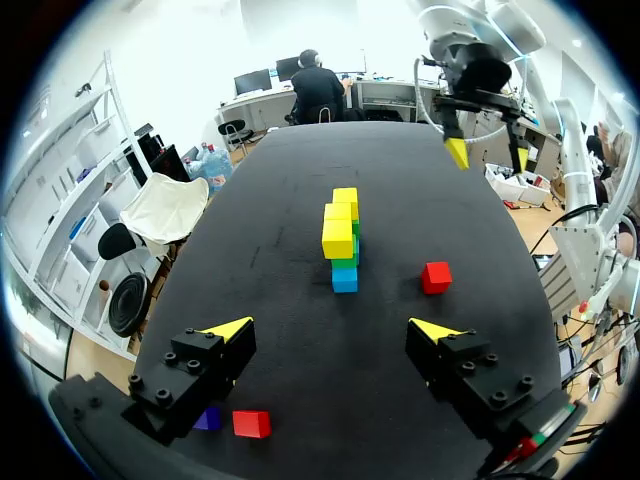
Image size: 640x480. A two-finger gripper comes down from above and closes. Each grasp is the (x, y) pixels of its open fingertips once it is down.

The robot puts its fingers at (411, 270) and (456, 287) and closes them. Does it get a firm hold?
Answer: Yes

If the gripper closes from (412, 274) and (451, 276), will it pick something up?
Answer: Yes

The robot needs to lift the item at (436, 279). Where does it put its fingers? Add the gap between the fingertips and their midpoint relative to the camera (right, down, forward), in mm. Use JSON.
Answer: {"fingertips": [[411, 270], [453, 296]], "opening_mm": 70, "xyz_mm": [137, 52, 254]}

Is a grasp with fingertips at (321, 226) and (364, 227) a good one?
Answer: Yes

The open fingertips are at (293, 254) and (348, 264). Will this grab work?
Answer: No

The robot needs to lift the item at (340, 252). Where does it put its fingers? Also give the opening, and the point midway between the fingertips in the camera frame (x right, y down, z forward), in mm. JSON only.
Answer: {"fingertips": [[319, 228], [360, 231]], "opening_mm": 52, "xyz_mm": [12, -18, 261]}

